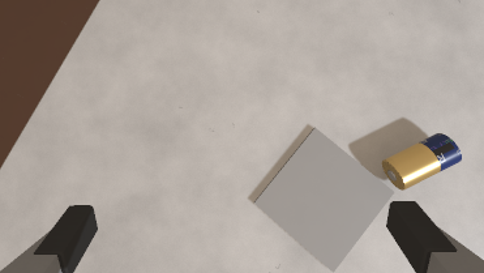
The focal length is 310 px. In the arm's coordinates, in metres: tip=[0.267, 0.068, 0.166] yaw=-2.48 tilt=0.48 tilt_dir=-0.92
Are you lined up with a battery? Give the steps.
Battery: pixel (422, 161)
Going straight down, the gripper lands at: (237, 170)
Error right in the image ≈ 0.140 m
Error up in the image ≈ 0.006 m
Image right, in the arm's axes = (cos(yaw), sin(yaw)) = (cos(-2.48), sin(-2.48)) = (-0.789, -0.614)
Image up, in the arm's axes = (-sin(yaw), cos(yaw)) = (0.614, -0.789)
Move = error right * image right + error up * image up = 0.140 * (-0.789, -0.614) + 0.006 * (0.614, -0.789) = (-0.107, -0.091) m
New position = tip + move = (0.267, 0.068) + (-0.107, -0.091) = (0.160, -0.023) m
Distance to move = sqrt((-0.107)^2 + (-0.091)^2) = 0.140 m
Lined up (within 0.02 m)? 0.140 >= 0.02, so no
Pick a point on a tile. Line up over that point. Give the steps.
Tile: pixel (324, 199)
Going straight down, the gripper lands at: (237, 170)
Error right in the image ≈ 0.070 m
Error up in the image ≈ -0.024 m
Image right, in the arm's axes = (cos(yaw), sin(yaw)) = (cos(-2.48), sin(-2.48)) = (-0.789, -0.614)
Image up, in the arm's axes = (-sin(yaw), cos(yaw)) = (0.614, -0.789)
Move = error right * image right + error up * image up = 0.070 * (-0.789, -0.614) + (-0.024) * (0.614, -0.789) = (-0.070, -0.024) m
New position = tip + move = (0.267, 0.068) + (-0.070, -0.024) = (0.197, 0.044) m
Distance to move = sqrt((-0.070)^2 + (-0.024)^2) = 0.074 m
Lined up before moving (within 0.02 m)? 0.074 >= 0.02, so no
